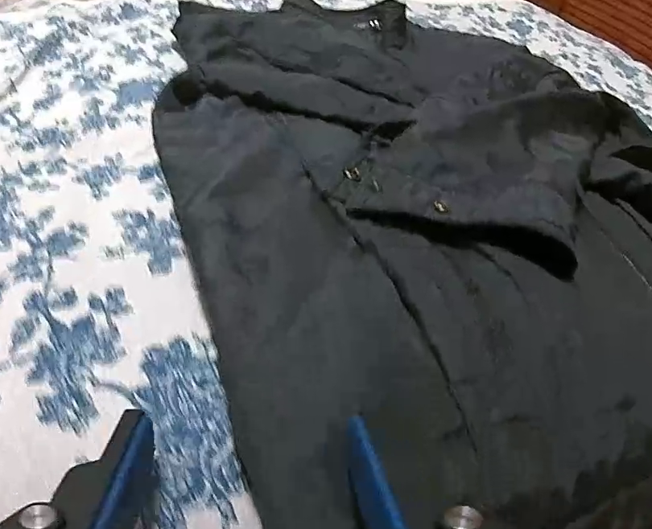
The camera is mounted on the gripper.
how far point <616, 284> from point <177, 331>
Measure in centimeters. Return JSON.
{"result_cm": 22}
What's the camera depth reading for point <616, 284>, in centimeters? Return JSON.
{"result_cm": 24}
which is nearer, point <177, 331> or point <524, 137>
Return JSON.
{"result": "point <177, 331>"}
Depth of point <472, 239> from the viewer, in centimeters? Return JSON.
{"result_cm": 23}
